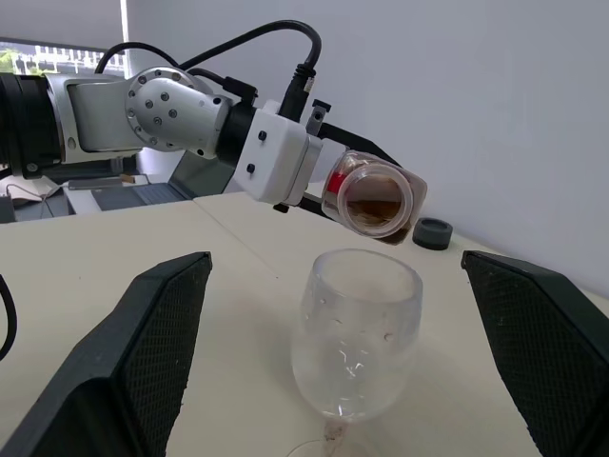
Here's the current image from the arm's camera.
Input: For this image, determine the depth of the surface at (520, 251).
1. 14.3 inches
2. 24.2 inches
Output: 2
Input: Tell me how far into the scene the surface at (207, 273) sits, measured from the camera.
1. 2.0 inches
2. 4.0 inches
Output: 2
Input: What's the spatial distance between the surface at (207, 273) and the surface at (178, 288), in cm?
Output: 2.2 centimeters.
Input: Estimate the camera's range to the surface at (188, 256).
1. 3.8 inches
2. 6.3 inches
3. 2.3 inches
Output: 1
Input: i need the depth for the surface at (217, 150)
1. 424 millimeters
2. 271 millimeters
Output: 2
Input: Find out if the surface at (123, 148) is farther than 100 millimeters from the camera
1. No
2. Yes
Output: 2
